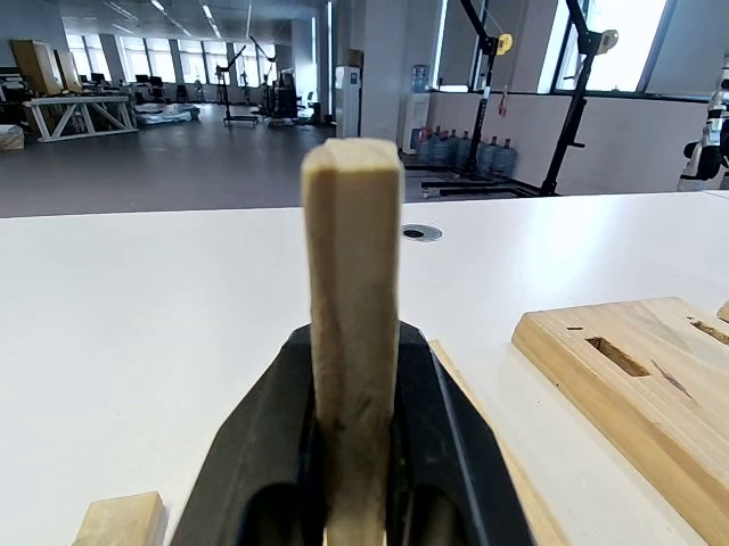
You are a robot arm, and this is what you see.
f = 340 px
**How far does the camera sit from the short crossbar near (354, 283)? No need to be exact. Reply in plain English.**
The camera sees the short crossbar near (354, 283) at a depth of 6 cm.

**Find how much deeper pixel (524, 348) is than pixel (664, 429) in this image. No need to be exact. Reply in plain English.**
Taking pixel (664, 429) as the reference, pixel (524, 348) is farther away by 7 cm.

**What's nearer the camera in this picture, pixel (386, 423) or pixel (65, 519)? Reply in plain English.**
In this photo, of pixel (386, 423) and pixel (65, 519), the one closer to the camera is pixel (386, 423).

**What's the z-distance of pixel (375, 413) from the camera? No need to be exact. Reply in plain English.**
The z-distance from the camera to pixel (375, 413) is 6 cm.

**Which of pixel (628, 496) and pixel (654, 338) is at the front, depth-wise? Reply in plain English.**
Between pixel (654, 338) and pixel (628, 496), the nearer to the camera turns out to be pixel (628, 496).

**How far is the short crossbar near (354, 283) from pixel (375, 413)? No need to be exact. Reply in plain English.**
The real-world distance between the short crossbar near (354, 283) and pixel (375, 413) is approximately 2 cm.

